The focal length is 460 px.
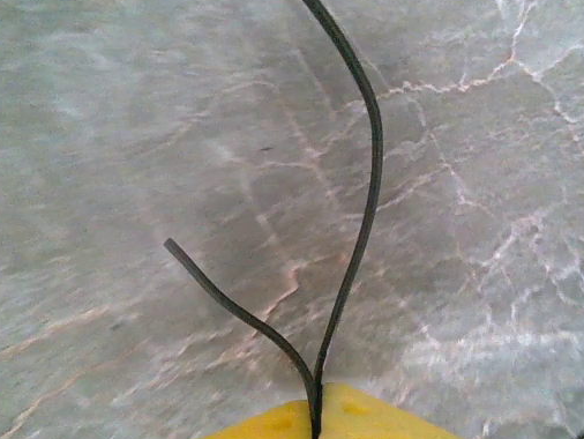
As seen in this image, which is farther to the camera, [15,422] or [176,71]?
[15,422]

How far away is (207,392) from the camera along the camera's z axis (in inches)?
4.09

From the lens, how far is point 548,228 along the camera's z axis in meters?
0.088

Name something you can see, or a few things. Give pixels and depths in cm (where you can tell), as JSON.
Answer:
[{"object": "desk", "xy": [119, 126], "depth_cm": 8.9}, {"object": "black cable", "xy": [374, 161]}]

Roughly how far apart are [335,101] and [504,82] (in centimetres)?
3.1

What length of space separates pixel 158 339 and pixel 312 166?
5.1 cm

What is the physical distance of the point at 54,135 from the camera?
0.091 meters

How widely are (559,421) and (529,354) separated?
0.020 m

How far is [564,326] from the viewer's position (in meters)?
0.093

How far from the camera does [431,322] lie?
0.313 feet

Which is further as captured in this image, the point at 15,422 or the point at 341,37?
the point at 15,422

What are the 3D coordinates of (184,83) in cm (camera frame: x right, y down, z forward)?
(-2.0, -2.5, 8.6)

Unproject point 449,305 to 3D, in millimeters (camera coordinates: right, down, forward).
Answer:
(33, 18, 94)

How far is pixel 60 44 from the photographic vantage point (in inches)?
3.39

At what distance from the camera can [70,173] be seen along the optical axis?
0.092 metres

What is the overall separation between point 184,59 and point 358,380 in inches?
2.98

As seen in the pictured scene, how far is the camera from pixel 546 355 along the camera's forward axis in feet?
0.313
